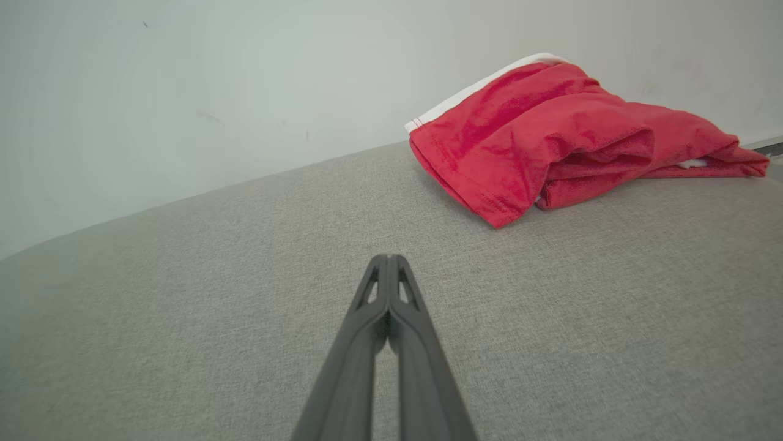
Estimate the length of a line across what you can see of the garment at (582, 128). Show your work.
Real size ≈ 11.4 cm
Edge pixels: (570, 63), (596, 196)
Apparent size = √((596 − 570)² + (196 − 63)²) = 136 px
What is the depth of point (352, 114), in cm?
57.4
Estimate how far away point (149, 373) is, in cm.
20.2
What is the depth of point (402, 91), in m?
0.560
